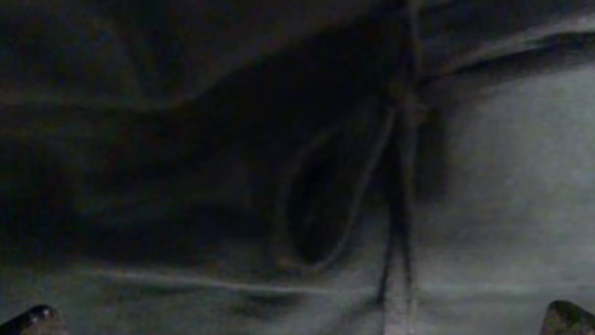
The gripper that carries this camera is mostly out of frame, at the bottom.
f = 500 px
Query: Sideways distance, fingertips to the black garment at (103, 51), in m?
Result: Left by 0.057 m.
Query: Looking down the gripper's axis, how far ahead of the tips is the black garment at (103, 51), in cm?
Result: Around 7.9 cm.
